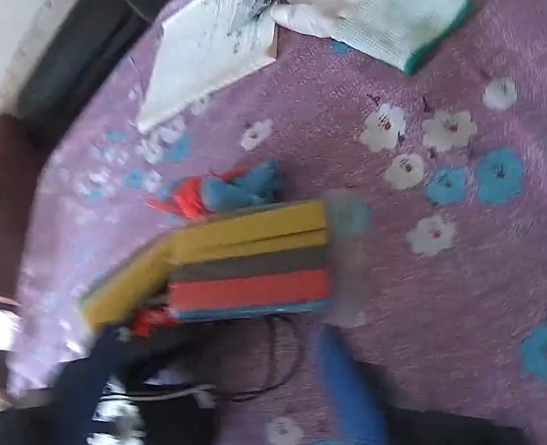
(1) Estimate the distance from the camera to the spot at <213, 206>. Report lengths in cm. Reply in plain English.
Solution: Along the camera's viewing axis, the spot at <213, 206> is 19.3 cm out.
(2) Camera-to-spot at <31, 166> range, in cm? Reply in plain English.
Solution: Seen from the camera, the spot at <31, 166> lies at a depth of 142.5 cm.
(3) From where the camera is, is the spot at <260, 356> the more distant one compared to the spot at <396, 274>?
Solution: yes
